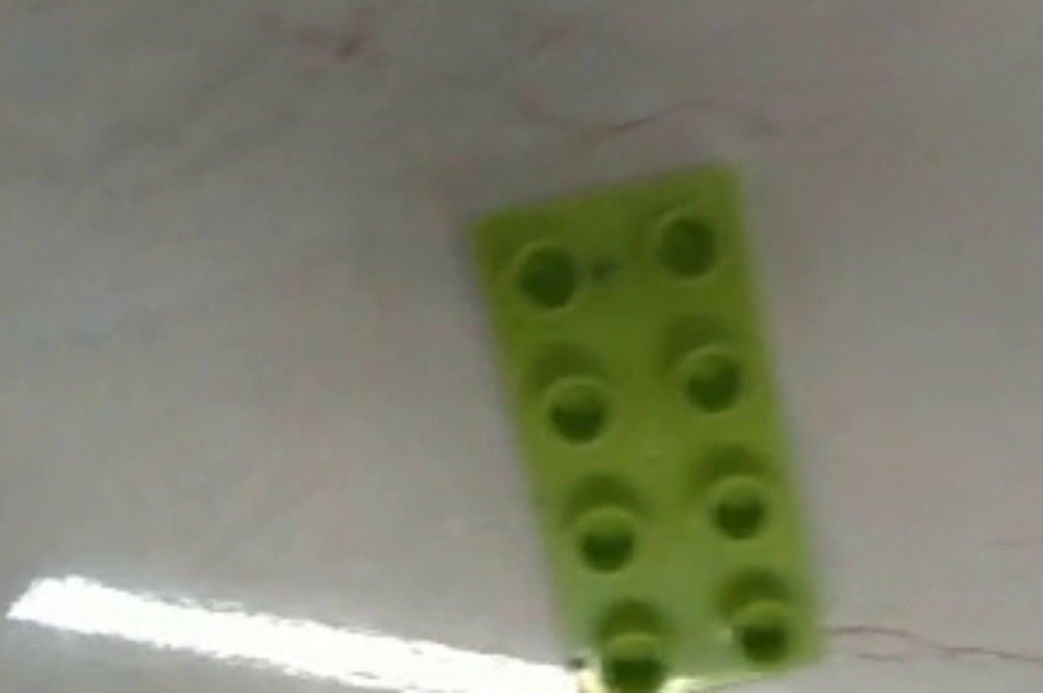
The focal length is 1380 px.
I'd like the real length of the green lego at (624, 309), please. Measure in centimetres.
about 6.2 centimeters

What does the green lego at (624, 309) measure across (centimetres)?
about 3.1 centimeters

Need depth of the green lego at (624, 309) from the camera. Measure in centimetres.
about 16.0 centimeters

